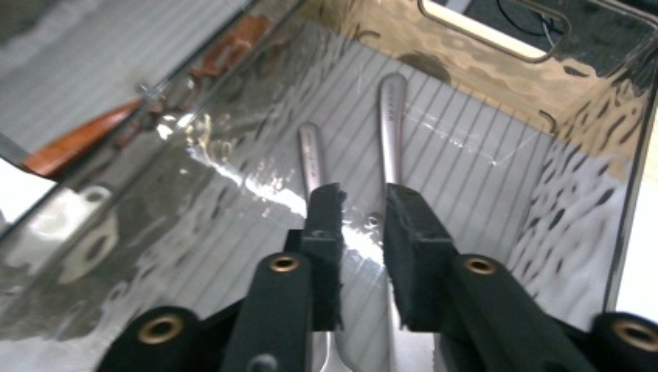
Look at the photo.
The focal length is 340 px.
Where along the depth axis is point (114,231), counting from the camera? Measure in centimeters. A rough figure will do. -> 14
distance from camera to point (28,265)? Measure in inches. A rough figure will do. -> 4
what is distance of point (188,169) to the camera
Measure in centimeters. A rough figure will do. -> 16
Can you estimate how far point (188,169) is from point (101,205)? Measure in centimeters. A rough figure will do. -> 4
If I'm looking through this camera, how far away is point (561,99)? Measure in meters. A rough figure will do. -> 0.20
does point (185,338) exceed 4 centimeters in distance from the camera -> Yep
